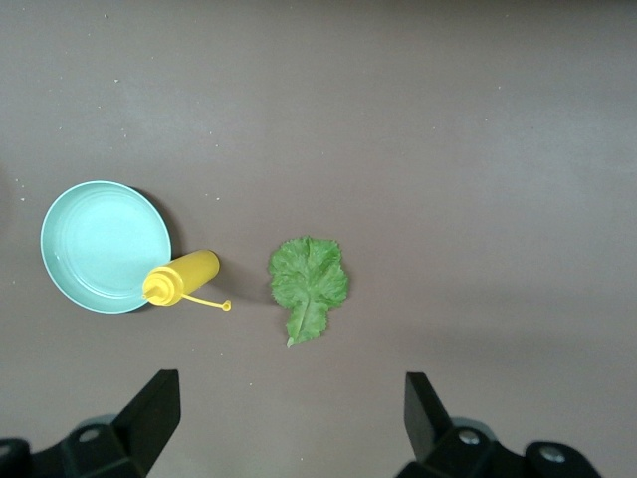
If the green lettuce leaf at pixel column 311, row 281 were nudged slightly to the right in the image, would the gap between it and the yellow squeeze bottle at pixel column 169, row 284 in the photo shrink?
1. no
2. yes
1. no

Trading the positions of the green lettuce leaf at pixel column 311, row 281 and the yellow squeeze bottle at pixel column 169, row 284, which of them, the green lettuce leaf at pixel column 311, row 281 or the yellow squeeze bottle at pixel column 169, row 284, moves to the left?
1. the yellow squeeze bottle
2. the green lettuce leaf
2. the green lettuce leaf

